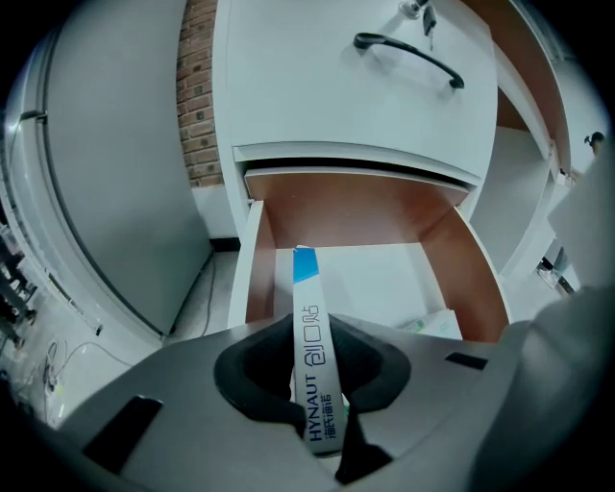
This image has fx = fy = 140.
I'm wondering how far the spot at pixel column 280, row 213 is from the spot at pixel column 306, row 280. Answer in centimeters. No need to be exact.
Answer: ~10 centimeters
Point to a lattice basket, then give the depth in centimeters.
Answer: I can't see the lattice basket here.
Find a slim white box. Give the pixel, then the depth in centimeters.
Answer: column 313, row 364, 7 centimeters
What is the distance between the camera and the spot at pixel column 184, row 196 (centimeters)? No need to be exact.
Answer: Estimated at 53 centimeters.
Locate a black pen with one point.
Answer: No black pen in view, so I can't say.
